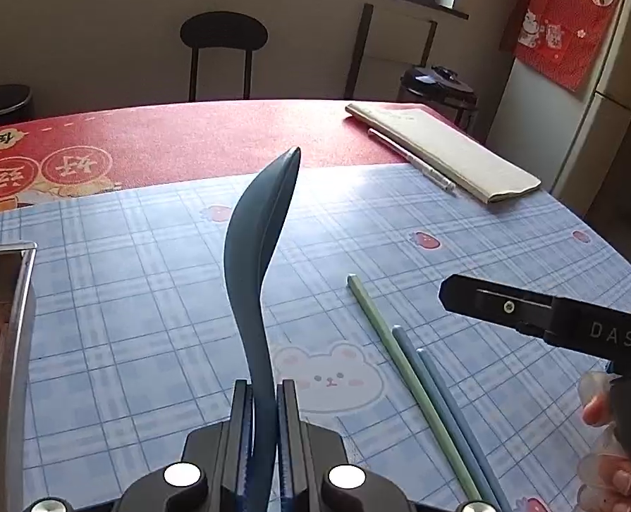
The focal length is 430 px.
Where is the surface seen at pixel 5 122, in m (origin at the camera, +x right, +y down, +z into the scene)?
(-0.683, -0.316, 0.764)

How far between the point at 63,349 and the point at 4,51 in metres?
1.075

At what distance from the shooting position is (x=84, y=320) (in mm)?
231

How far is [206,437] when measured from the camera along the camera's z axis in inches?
3.46

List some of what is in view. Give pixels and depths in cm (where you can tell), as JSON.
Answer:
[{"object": "steel tray", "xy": [22, 306], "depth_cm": 18.1}, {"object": "dark blue spoon", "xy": [259, 263]}]

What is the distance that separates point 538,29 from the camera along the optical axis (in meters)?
1.492

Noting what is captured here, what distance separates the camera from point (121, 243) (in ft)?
0.959

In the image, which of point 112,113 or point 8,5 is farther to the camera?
point 8,5

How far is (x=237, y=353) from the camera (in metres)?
0.241

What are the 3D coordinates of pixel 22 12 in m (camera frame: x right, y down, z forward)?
(-0.718, -0.647, 0.794)

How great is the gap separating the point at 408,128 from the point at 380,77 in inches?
43.04

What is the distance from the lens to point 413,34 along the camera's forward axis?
150.8cm

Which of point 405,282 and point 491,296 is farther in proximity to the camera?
point 405,282

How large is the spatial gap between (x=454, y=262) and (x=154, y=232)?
25.0 centimetres

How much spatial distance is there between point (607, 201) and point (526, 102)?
0.708m

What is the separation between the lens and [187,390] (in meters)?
0.214

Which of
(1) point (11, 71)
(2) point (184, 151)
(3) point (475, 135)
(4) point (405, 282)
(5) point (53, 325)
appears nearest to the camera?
(5) point (53, 325)

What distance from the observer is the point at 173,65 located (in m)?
1.133
